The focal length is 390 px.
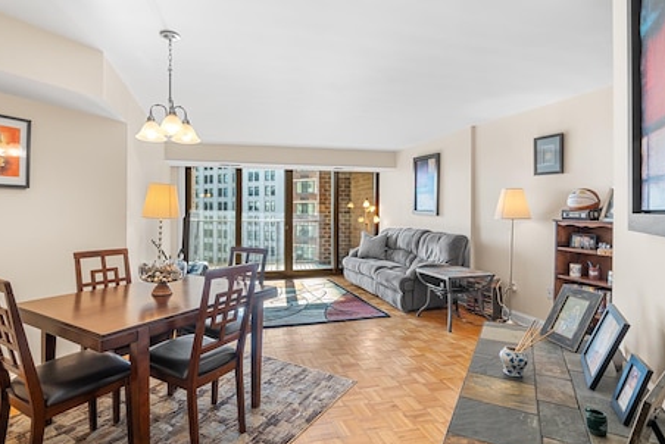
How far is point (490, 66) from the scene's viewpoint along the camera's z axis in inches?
121

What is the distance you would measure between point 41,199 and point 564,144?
4.73 metres

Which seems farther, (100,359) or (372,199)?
(372,199)

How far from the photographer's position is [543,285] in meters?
4.24

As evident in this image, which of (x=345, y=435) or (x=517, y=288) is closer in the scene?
(x=345, y=435)

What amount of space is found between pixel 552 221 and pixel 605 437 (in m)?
3.57

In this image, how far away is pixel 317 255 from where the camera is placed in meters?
7.71

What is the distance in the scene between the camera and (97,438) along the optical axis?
7.14 feet

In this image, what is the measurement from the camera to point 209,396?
271 cm

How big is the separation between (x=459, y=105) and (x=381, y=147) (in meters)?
2.61

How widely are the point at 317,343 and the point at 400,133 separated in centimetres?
325

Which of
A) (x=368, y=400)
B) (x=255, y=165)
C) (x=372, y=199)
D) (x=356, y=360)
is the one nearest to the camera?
(x=368, y=400)

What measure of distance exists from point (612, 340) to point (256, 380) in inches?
78.7

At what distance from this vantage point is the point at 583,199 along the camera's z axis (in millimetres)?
3637

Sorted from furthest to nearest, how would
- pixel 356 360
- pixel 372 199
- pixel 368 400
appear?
pixel 372 199 > pixel 356 360 > pixel 368 400

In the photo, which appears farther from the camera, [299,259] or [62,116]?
[299,259]

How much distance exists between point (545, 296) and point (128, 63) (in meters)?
4.50

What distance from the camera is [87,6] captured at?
2055 millimetres

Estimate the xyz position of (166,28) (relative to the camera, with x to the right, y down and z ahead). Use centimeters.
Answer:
(-104, -121, 231)

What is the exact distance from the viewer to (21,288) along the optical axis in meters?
2.74

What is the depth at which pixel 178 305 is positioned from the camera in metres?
2.18

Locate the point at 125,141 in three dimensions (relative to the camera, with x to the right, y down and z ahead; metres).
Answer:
(-1.87, -0.73, 3.35)

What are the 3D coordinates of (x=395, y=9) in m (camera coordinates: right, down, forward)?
(0.34, -1.19, 2.15)
